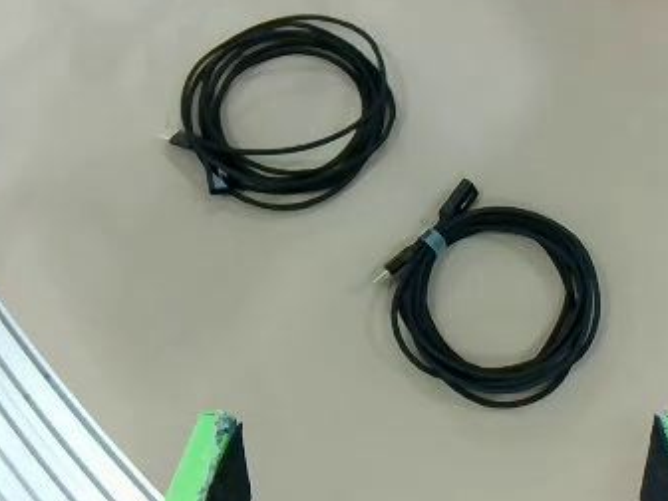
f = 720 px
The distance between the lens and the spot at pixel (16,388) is 65.1 cm.
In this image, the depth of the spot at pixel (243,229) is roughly 51.6 cm.
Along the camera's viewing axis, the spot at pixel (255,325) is 49.3 cm out.
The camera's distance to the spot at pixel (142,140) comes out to 55.1 cm.
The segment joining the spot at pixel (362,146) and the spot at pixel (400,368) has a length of 16.1 cm.
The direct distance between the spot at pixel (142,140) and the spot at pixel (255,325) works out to 17.8 cm.
